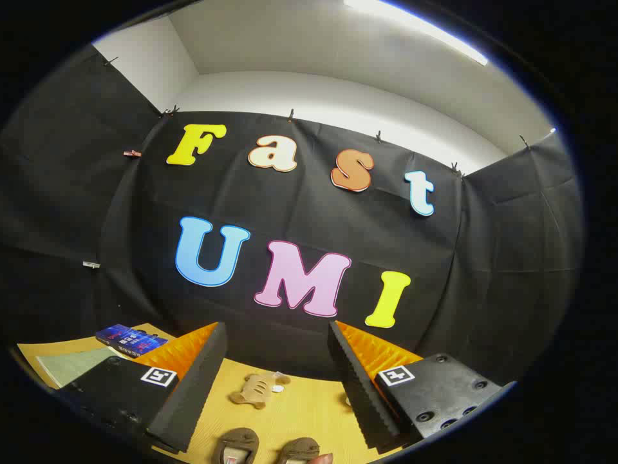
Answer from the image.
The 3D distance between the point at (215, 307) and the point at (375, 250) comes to 77 centimetres.
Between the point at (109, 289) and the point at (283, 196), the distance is 113 centimetres.
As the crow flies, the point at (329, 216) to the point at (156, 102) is 172 centimetres.
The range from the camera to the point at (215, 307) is 81 centimetres.
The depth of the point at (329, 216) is 91 centimetres.
